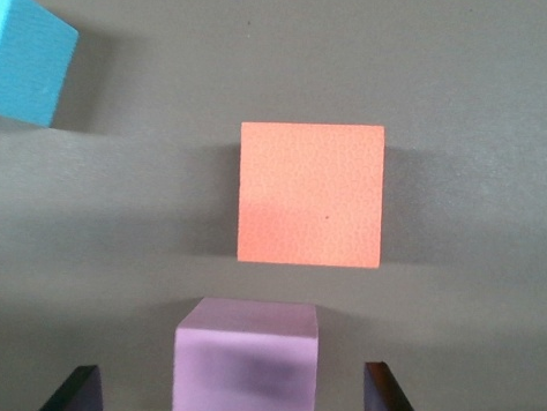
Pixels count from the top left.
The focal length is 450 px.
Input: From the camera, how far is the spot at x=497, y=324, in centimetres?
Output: 23.9 cm from the camera.
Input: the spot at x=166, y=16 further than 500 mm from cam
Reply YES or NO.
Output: NO.
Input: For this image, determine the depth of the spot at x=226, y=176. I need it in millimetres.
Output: It's 247 mm away.
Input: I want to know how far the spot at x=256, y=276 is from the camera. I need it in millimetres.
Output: It's roughly 248 mm from the lens.
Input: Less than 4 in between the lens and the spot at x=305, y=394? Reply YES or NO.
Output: NO.
